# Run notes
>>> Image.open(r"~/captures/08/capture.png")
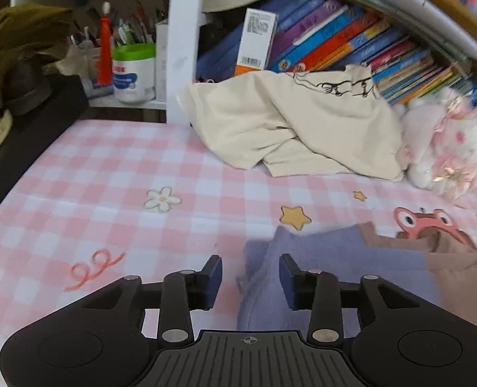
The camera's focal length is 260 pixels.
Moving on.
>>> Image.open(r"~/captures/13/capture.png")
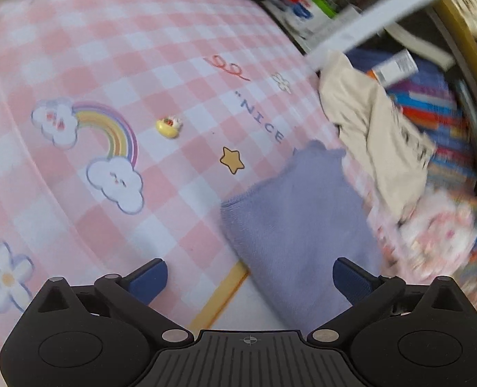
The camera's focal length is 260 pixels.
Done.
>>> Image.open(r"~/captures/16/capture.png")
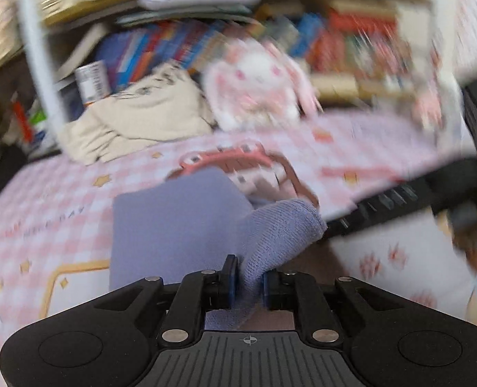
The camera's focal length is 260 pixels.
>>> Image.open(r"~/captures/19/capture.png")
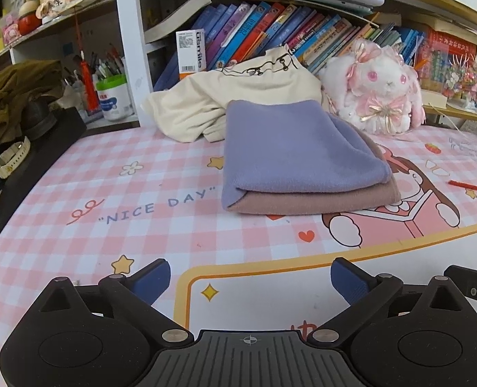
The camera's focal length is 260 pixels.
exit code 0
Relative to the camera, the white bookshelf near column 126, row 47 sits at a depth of 404 mm.
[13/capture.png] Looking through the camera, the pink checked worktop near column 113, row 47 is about 181 mm away.
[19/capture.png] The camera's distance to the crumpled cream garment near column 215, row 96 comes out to 442 mm.
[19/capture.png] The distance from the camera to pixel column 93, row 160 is 422 mm.
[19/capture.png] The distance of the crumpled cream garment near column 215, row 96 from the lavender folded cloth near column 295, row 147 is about 215 mm.
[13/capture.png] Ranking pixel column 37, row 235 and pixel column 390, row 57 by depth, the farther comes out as pixel column 390, row 57.
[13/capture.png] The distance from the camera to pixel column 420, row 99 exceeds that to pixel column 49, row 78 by 292 mm.
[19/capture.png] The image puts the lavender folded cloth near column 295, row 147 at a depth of 300 mm.
